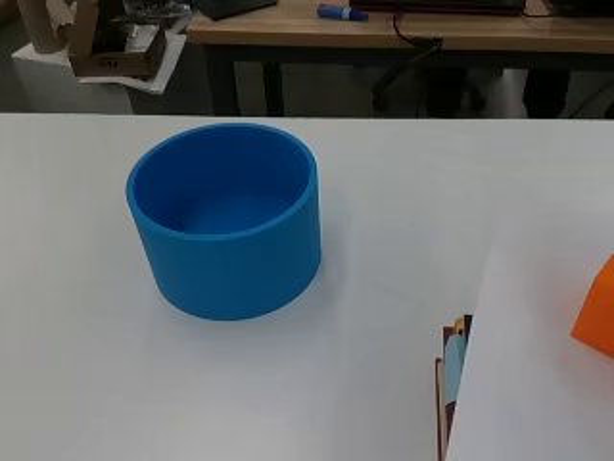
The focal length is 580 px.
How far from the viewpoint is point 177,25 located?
1.619 metres

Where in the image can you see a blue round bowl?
(225, 231)

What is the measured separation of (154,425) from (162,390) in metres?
0.029

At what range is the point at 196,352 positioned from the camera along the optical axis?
1.631 ft

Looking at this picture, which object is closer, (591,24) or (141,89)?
(591,24)

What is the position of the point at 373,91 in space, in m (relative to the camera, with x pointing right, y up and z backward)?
(0.255, 0.562, -2.351)

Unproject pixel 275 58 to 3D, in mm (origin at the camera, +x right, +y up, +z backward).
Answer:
(-73, 364, -1236)

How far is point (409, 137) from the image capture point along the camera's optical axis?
70.4cm

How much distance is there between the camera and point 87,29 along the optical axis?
1.440 metres

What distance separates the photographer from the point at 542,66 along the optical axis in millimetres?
1177

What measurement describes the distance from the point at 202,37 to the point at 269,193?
0.752 metres

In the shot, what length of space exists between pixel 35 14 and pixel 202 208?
1.258 m

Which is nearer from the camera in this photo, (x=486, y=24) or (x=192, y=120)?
(x=192, y=120)

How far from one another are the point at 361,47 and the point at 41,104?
1.014 meters

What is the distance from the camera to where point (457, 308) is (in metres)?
0.517

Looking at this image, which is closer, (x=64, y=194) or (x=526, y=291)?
(x=526, y=291)

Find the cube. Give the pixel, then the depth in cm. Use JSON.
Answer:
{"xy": [595, 312], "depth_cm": 31.5}

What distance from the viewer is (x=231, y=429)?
0.446 meters

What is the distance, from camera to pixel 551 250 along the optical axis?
1.233 feet
